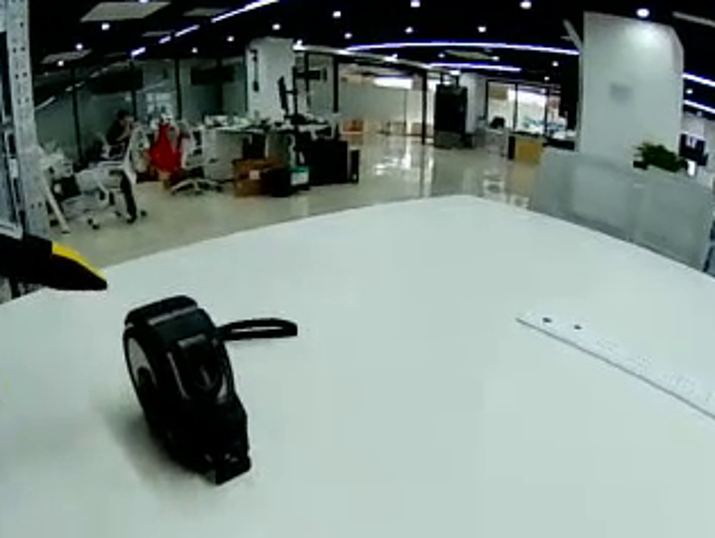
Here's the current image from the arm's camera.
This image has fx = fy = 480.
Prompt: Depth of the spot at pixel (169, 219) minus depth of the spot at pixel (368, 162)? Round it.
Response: Around -174 centimetres.

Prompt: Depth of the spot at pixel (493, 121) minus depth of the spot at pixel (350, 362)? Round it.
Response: Around 563 centimetres.

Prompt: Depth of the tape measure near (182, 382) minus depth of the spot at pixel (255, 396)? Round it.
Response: Around -9 centimetres.

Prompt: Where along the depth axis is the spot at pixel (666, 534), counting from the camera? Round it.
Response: Around 21 centimetres.

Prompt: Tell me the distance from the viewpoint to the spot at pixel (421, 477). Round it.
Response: Around 25 centimetres.

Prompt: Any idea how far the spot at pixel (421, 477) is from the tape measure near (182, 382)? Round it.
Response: Around 14 centimetres.

